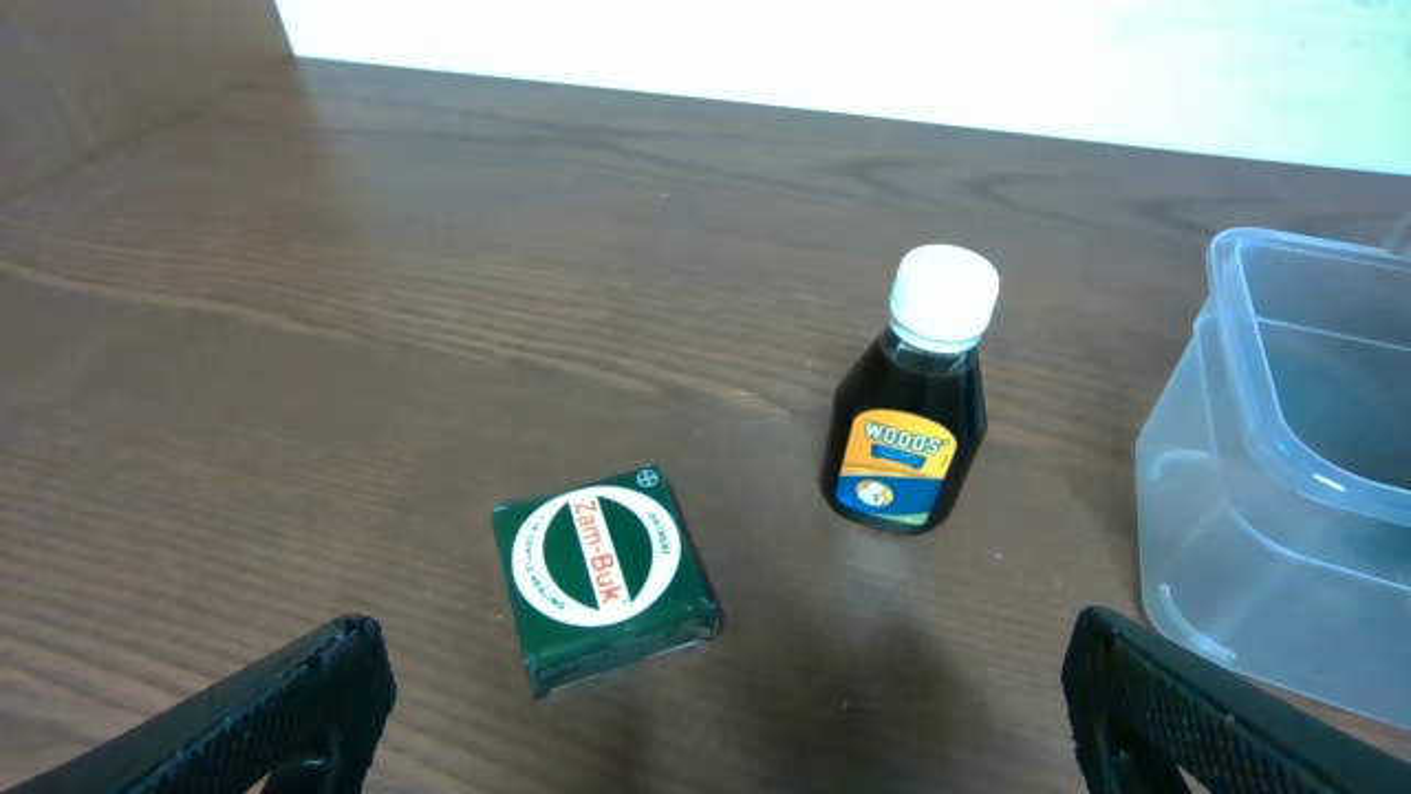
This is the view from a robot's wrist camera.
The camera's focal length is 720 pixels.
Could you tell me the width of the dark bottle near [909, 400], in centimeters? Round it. In reality, the dark bottle near [909, 400] is 5 centimeters wide.
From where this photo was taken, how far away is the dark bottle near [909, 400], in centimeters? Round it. The dark bottle near [909, 400] lies at roughly 24 centimeters from the camera.
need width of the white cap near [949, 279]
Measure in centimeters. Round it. Edge to edge, the white cap near [949, 279] spans 3 centimeters.
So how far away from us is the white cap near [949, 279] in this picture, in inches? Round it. From where the picture was taken, the white cap near [949, 279] is about 8 inches away.
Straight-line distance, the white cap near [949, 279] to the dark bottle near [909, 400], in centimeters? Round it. In the real scene, the white cap near [949, 279] and the dark bottle near [909, 400] are separated by 4 centimeters, point to point.
